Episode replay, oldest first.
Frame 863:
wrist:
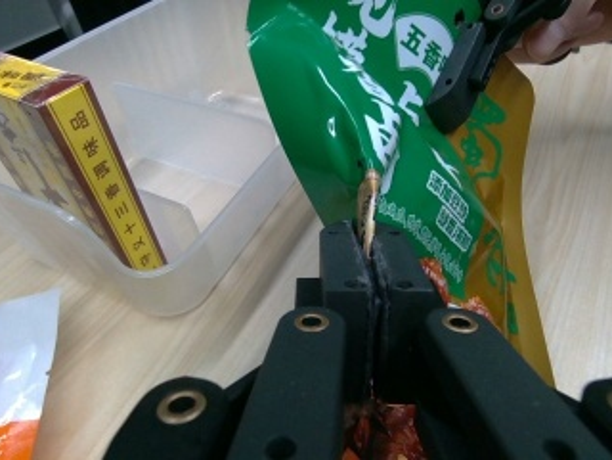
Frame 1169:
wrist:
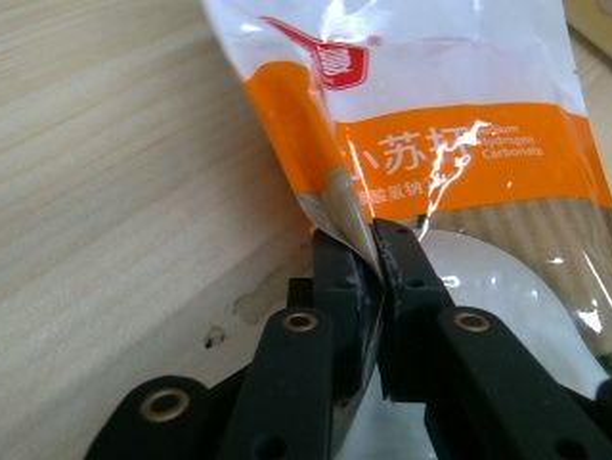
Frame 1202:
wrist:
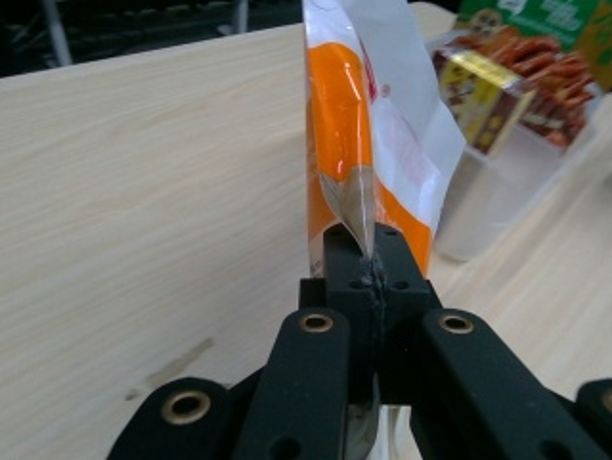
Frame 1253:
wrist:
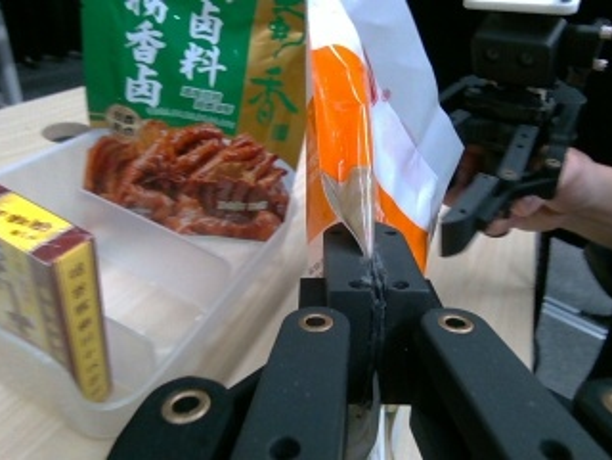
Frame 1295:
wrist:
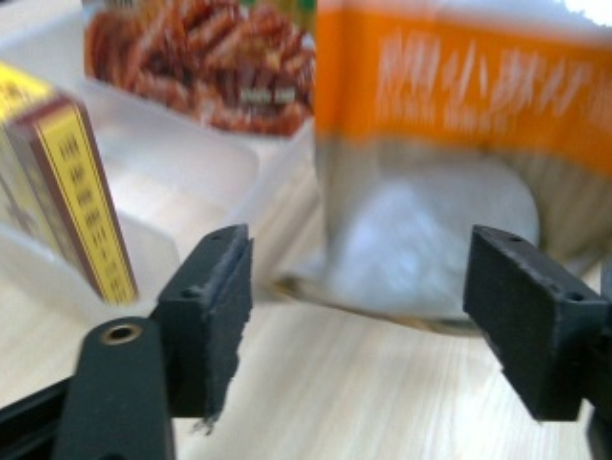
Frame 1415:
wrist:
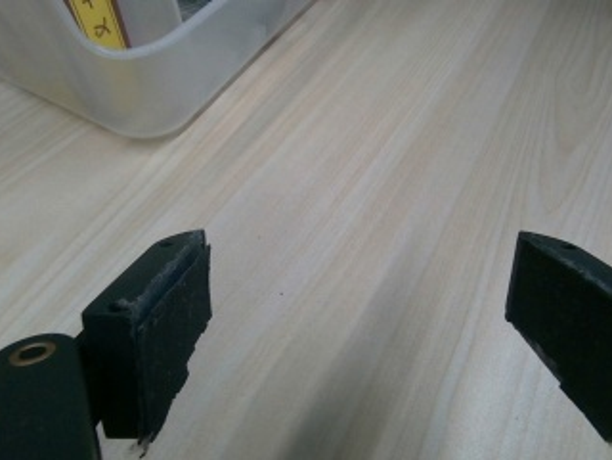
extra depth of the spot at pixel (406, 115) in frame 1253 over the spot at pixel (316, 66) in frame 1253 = 4 cm.
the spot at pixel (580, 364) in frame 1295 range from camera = 7 cm.
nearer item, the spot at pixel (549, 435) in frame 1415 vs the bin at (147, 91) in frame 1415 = The spot at pixel (549, 435) in frame 1415.
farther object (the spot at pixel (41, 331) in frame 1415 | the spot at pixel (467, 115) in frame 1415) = The spot at pixel (467, 115) in frame 1415.
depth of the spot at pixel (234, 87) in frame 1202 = 42 cm.
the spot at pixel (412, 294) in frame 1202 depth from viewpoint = 8 cm.
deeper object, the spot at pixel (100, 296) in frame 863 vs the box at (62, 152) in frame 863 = The spot at pixel (100, 296) in frame 863.
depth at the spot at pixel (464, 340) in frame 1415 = 15 cm.
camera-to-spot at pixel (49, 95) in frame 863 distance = 15 cm.
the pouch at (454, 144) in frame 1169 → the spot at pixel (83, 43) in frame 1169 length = 12 cm.
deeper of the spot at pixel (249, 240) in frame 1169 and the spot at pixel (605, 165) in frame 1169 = The spot at pixel (605, 165) in frame 1169.
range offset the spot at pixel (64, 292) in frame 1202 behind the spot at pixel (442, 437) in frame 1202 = 17 cm.
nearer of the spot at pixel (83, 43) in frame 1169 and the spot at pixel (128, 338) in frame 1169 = The spot at pixel (128, 338) in frame 1169.
